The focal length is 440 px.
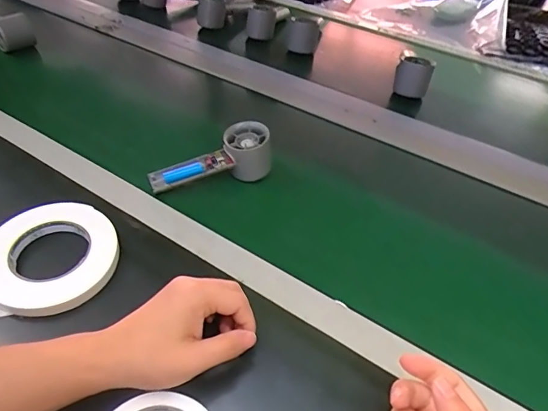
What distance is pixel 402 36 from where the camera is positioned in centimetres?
96.0

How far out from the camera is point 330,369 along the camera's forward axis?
39.6 cm

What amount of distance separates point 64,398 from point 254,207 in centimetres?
32.7

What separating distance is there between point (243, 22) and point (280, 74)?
0.247m

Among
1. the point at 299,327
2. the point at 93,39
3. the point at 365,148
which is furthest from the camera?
the point at 93,39

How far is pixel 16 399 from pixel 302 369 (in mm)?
227

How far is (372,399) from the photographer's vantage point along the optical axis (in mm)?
379

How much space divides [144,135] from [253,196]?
0.651 metres

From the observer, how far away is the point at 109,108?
1058mm

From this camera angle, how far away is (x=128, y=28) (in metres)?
0.894

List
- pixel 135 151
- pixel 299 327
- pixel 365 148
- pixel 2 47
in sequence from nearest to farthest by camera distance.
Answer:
pixel 299 327 → pixel 365 148 → pixel 2 47 → pixel 135 151

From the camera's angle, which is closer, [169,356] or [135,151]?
[169,356]

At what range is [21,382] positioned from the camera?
316 mm

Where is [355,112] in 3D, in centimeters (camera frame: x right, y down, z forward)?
(12.9, -14.8, 71.4)

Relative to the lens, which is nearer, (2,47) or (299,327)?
(299,327)

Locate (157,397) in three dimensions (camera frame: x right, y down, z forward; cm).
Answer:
(-9.4, 15.5, 35.1)

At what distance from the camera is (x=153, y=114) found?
103.2cm

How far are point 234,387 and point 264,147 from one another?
0.282 metres

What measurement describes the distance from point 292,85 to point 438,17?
20.16 inches

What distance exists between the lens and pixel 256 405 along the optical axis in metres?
0.369

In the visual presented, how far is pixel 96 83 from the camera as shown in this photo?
39.68 inches

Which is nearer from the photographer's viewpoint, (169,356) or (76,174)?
(169,356)

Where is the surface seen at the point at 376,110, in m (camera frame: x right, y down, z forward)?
(0.157, -0.148, 0.697)
